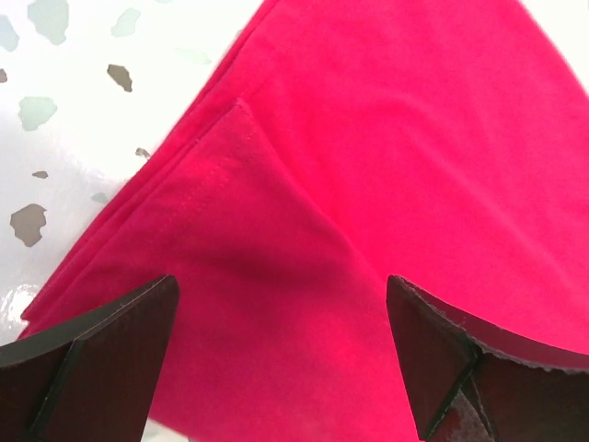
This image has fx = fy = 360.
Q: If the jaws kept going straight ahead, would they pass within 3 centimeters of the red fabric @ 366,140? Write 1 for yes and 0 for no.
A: 0
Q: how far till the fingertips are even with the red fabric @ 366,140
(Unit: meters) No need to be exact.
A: about 0.08 meters
